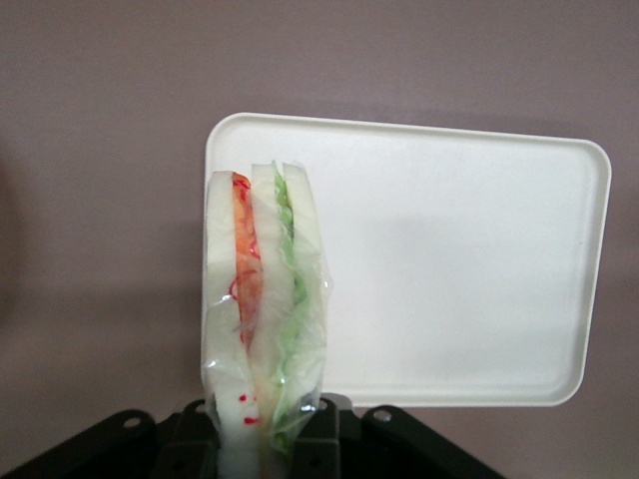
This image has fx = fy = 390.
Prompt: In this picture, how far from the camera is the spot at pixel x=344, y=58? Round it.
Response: Roughly 34 centimeters from the viewpoint.

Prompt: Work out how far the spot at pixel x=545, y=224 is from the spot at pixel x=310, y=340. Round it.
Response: I'd say 35 centimeters.

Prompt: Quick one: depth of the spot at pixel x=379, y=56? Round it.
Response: Roughly 35 centimeters from the viewpoint.

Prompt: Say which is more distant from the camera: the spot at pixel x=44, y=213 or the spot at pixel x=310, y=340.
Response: The spot at pixel x=44, y=213 is the more distant one.

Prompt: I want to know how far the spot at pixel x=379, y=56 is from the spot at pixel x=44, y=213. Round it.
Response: About 33 centimeters, straight-line.

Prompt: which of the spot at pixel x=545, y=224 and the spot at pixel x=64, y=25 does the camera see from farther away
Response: I'd go with the spot at pixel x=545, y=224.

